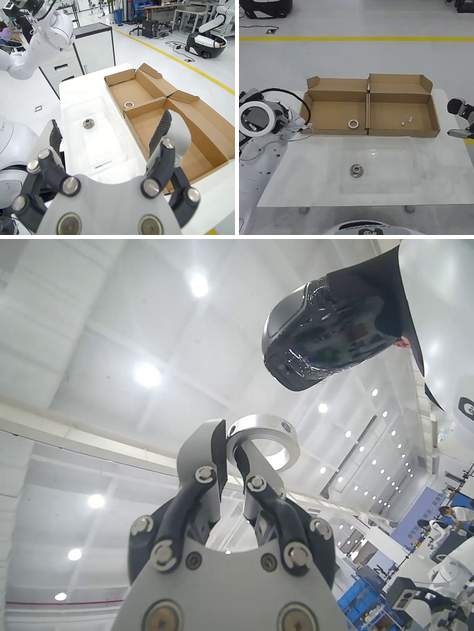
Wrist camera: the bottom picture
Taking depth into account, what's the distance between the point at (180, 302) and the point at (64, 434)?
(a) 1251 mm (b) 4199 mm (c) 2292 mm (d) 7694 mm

b

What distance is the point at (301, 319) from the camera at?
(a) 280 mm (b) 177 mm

a

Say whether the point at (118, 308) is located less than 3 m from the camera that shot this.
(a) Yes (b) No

b

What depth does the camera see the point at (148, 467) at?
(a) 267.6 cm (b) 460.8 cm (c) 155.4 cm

b

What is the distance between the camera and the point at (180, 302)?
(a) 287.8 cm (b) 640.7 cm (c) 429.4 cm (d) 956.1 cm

c

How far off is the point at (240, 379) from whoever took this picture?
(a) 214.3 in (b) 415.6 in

a

